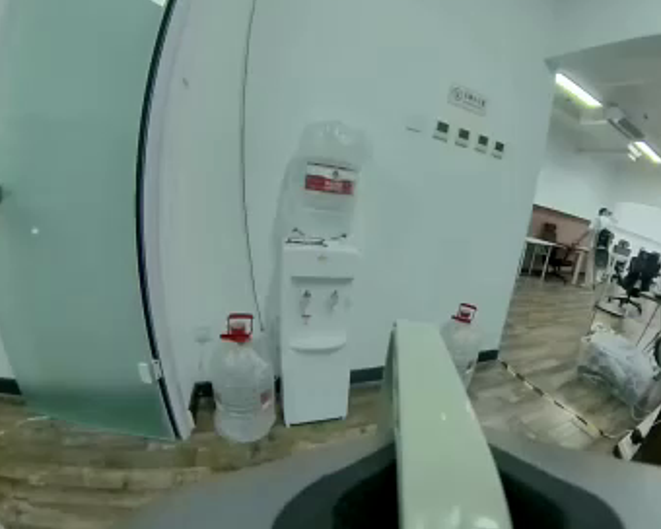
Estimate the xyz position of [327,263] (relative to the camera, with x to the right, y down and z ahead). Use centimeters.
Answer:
(-1.1, -0.4, 107.1)

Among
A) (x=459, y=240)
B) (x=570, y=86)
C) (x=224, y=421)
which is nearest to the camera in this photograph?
(x=224, y=421)

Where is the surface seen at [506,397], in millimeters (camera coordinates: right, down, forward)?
(954, 770, 1345)

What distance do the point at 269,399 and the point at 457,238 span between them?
1169mm

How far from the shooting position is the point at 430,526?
0.171 feet

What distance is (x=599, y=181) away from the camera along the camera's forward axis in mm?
3503

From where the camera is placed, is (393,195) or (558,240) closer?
(393,195)

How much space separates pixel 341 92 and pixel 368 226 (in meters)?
0.572

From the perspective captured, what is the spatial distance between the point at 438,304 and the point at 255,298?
0.926 metres

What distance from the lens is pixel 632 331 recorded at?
2064 mm

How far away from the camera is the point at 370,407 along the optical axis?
137.1cm

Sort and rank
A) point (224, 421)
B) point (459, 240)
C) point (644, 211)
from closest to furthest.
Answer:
point (224, 421) → point (459, 240) → point (644, 211)

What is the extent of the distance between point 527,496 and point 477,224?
1.577 meters

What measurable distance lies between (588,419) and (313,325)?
5.215ft

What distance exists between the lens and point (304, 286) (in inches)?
42.65

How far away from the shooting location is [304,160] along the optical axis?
1032 mm

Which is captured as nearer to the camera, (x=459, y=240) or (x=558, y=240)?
(x=459, y=240)

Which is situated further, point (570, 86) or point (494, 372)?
point (570, 86)

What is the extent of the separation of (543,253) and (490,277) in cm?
329.1

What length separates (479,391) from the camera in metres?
1.416

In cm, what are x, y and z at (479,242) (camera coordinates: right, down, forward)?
(79.5, -13.7, 145.8)

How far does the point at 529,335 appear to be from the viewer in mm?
2087

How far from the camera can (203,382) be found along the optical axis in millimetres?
1371
